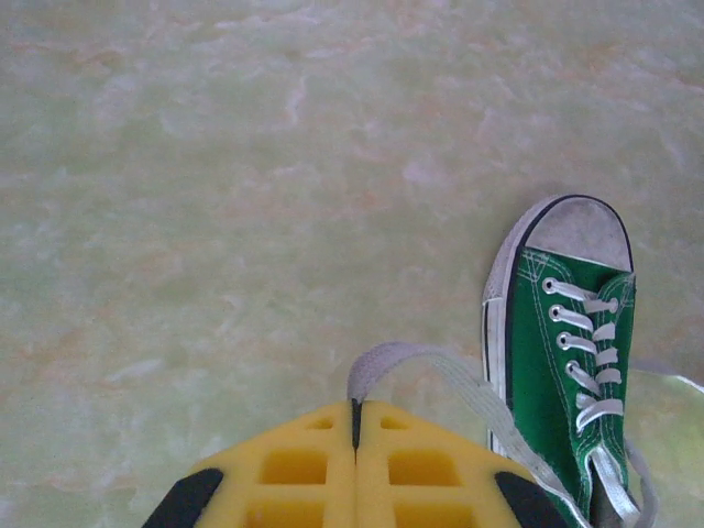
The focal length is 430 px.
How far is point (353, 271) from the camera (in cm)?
28.1
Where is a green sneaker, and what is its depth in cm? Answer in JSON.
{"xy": [561, 286], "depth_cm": 26.2}
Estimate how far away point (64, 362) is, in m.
0.24
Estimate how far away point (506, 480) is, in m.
0.06
